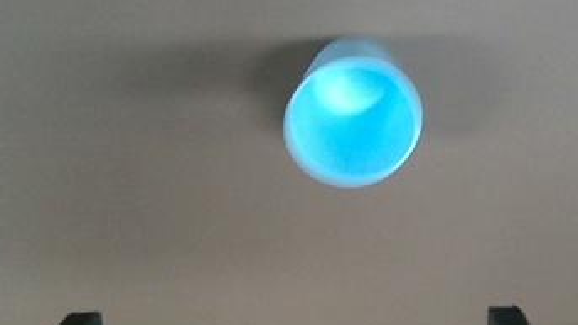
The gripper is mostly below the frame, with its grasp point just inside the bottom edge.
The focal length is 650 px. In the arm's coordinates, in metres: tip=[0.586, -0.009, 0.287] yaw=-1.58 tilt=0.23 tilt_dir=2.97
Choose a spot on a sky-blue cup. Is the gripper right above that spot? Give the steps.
Sky-blue cup: at (354, 115)
Where the gripper would land: (336, 25)
Gap right in the picture ≈ 0.012 m
Gap up in the picture ≈ -0.062 m
Picture right, in the arm's axes = (cos(yaw), sin(yaw)) = (cos(-1.58), sin(-1.58)) = (-0.009, -1.000)
Picture up, in the arm's axes = (-sin(yaw), cos(yaw)) = (1.000, -0.009)
Move = gap right × picture right + gap up × picture up = 0.012 × (-0.009, -1.000) + (-0.062) × (1.000, -0.009) = (-0.062, -0.011) m
Target = tip + move = (0.586, -0.009) + (-0.062, -0.011) = (0.524, -0.020) m
Length of the move = √((-0.062)² + (-0.011)²) = 0.063 m
Lined up (within 0.02 m)? 0.063 ≥ 0.02, so no
